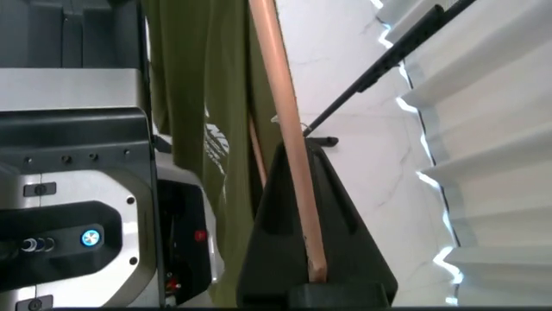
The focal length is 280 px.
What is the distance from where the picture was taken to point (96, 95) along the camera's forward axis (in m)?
0.297

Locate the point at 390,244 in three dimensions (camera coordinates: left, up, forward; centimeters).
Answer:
(-50.7, -39.1, 120.5)

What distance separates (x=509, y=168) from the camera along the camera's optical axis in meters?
1.083

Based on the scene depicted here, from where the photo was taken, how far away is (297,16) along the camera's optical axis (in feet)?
4.715

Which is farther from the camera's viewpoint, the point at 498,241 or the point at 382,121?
the point at 382,121

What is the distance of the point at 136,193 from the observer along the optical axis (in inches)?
11.61

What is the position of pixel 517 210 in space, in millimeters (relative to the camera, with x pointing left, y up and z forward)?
(-939, -214, 1057)

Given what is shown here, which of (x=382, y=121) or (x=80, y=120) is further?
(x=382, y=121)

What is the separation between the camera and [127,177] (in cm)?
30.2

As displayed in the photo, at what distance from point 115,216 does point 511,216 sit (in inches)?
53.88

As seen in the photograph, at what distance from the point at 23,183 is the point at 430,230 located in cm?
145.4

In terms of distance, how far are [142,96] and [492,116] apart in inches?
52.64

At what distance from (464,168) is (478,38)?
55.7 centimetres

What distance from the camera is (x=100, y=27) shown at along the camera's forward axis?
32.7cm

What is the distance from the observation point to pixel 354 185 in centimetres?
123.8

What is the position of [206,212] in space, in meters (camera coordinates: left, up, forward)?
(0.184, -0.158, 0.761)

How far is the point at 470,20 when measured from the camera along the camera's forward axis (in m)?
1.201

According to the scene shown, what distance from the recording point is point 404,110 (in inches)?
58.18

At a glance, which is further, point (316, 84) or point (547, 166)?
point (316, 84)

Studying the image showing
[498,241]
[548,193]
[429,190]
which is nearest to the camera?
[548,193]

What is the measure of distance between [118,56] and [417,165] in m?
1.405

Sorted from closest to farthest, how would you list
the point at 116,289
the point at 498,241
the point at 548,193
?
the point at 116,289, the point at 548,193, the point at 498,241

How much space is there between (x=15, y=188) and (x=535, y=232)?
4.756ft
